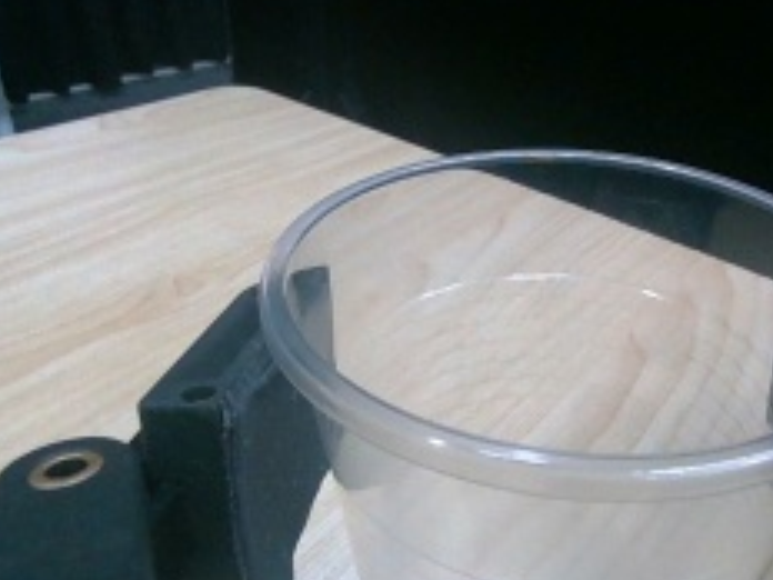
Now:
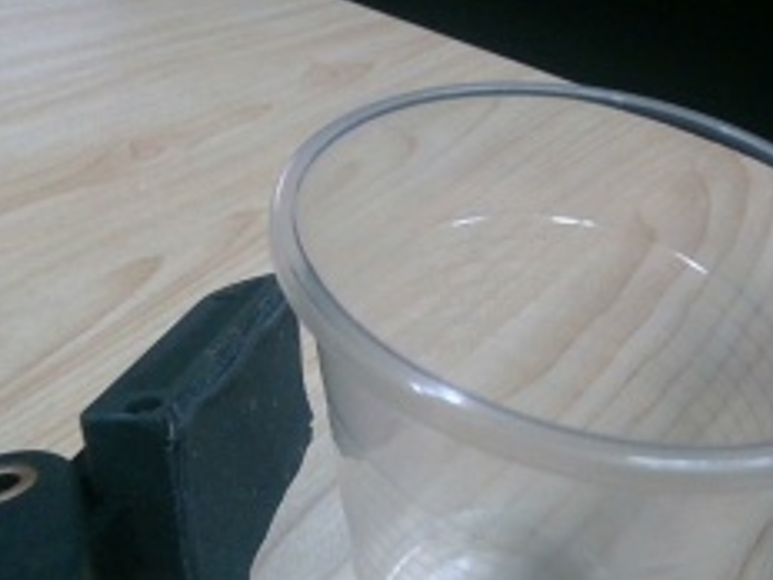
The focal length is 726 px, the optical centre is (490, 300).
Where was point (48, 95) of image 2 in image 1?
[99, 233]
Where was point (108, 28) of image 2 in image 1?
[149, 163]
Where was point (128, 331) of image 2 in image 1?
hidden
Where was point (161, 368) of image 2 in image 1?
on the gripper
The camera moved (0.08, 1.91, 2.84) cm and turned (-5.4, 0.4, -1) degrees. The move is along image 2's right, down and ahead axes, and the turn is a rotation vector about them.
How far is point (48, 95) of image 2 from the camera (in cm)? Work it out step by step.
Match in image 1: (99, 233)
Lens distortion: small
Without the rotation = (99, 233) rotated by (5.4, -0.4, 1) degrees = (89, 156)
Shift in y = 156 - 95 = 61 px
Pixels from centre = 156 - 300 = -144 px
Depth = (focal length × move down - pixels from centre × move ahead) / shift = (726 × 1.91 - (-144) × 2.84) / 61 = (1386.66 - (-408.96)) / 61 = 1795.62 / 61 = 29.4 cm
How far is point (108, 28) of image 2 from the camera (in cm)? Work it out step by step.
Match in image 1: (149, 163)
Lens distortion: small
Without the rotation = (149, 163) rotated by (5.4, -0.4, 1) degrees = (138, 84)
Shift in y = 84 - 28 = 56 px
Pixels from centre = 84 - 300 = -216 px
Depth = (focal length × move down - pixels from centre × move ahead) / shift = (726 × 1.91 - (-216) × 2.84) / 56 = (1386.66 - (-613.44)) / 56 = 2000.1 / 56 = 35.7 cm
